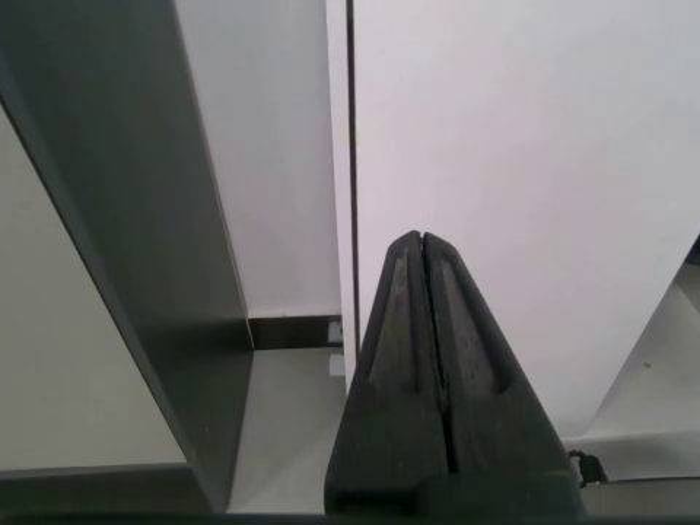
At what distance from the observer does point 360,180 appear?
33.2 cm

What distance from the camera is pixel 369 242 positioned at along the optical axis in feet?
1.206

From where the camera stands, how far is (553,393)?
52.2 centimetres

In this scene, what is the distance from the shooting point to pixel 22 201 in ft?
1.119

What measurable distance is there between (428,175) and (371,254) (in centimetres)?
7.9

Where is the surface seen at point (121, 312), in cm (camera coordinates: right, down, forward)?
(-19.1, 4.2, 41.9)

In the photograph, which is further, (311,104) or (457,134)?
(311,104)

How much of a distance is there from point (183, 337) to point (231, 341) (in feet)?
0.707

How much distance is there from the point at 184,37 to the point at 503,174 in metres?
0.438

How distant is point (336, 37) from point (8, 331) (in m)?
0.375

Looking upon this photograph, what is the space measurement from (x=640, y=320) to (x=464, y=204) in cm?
24.0

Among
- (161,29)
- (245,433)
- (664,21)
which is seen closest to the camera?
(664,21)

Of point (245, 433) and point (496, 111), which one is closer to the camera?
point (496, 111)

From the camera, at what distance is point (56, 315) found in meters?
0.417

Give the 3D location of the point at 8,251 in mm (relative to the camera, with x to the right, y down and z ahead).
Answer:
(-250, -8, 370)

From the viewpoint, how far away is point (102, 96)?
392mm

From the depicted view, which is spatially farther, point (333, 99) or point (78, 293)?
point (78, 293)

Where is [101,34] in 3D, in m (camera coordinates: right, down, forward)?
(-0.194, -0.179, 0.392)

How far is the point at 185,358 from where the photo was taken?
1.847 ft

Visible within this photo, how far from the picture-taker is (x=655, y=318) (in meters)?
0.731

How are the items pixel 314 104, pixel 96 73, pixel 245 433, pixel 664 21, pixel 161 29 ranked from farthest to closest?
pixel 245 433 > pixel 314 104 > pixel 161 29 > pixel 96 73 > pixel 664 21

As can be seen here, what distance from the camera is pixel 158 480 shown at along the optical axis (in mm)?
643

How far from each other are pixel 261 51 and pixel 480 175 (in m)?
0.379
